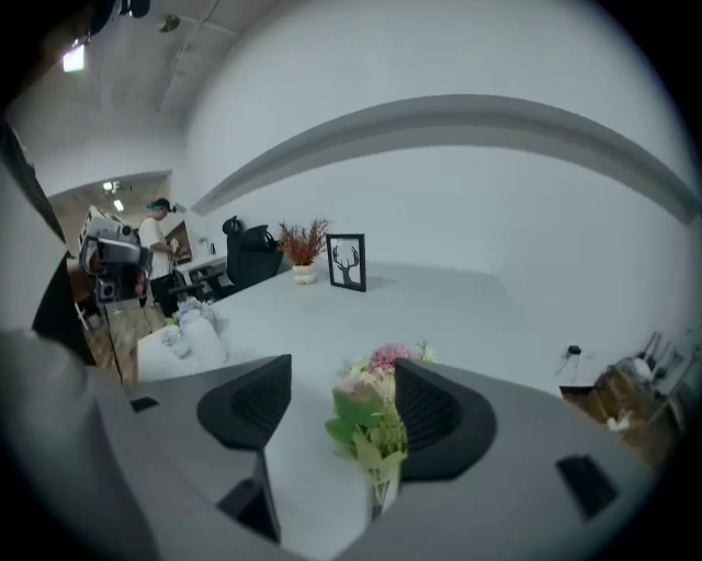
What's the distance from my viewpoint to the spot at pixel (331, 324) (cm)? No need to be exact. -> Maybe 42 centimetres.
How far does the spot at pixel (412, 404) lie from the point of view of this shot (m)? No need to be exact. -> The spot at pixel (412, 404) sits about 0.07 metres away.
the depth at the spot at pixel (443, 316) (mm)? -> It's 401 millimetres away.
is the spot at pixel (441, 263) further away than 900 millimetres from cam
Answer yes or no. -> no
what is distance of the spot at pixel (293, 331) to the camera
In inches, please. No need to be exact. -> About 16 inches from the camera.
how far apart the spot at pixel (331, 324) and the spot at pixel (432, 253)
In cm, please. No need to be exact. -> Roughly 60 centimetres in a straight line.
